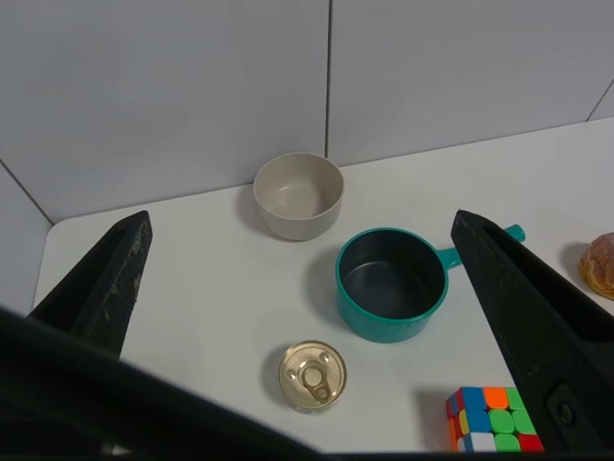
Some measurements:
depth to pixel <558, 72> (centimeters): 57.4
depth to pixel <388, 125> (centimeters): 57.7
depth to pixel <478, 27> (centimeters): 49.4
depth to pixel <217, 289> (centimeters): 49.5
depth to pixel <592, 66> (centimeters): 58.3
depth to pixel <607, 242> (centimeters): 46.9
